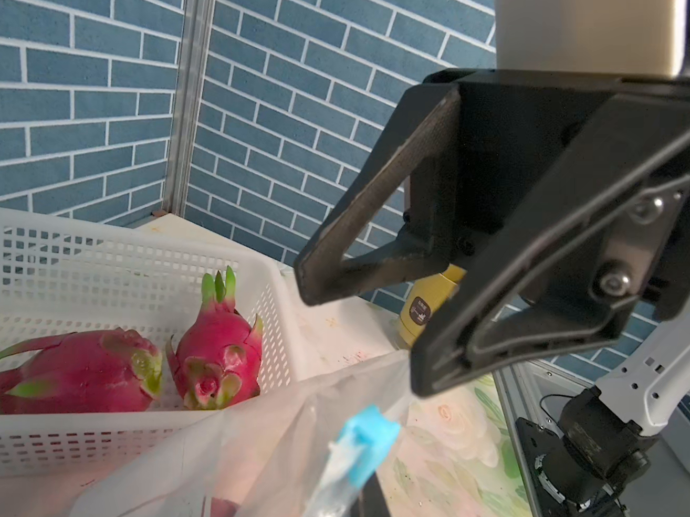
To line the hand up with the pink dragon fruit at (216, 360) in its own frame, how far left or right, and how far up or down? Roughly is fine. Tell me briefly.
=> The gripper should go 12cm to the left and 14cm down.
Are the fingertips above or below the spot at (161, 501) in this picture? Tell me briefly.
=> The fingertips appear above the spot at (161, 501) in the picture.
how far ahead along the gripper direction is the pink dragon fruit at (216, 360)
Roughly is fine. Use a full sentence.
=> Moving straight along its axis, the tool tip reaches the level of the pink dragon fruit at (216, 360) after 20cm.
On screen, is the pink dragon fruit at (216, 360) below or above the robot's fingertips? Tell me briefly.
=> The pink dragon fruit at (216, 360) appears above the robot's fingertips in the image.
